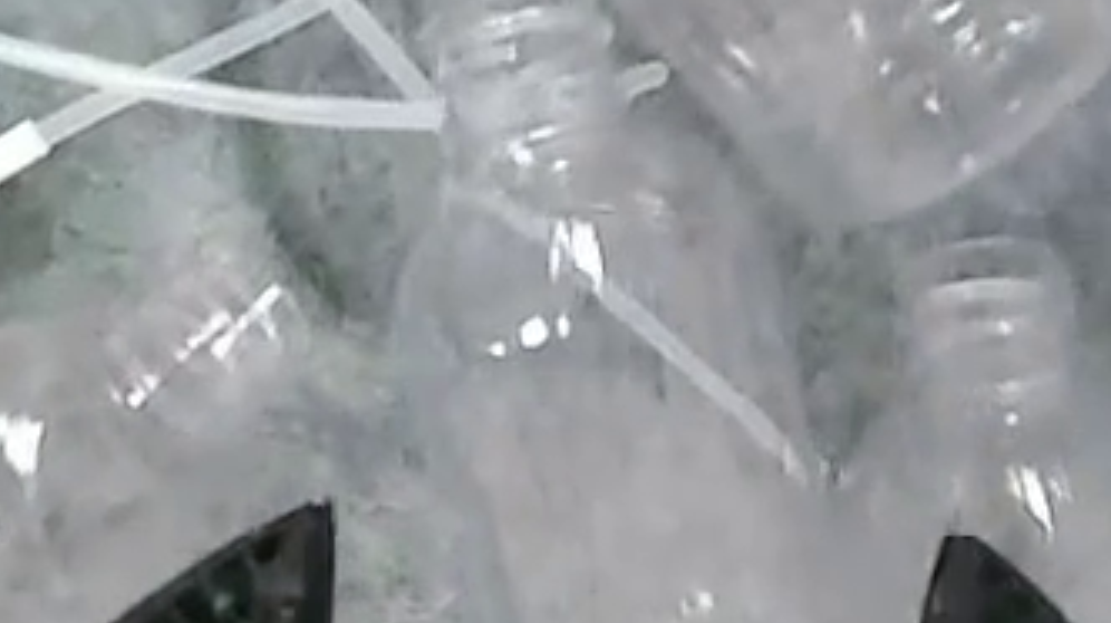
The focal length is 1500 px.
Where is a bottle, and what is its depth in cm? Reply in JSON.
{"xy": [590, 346], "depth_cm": 18.5}
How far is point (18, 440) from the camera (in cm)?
19.2
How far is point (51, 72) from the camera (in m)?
0.17
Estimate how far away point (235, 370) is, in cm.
18.9
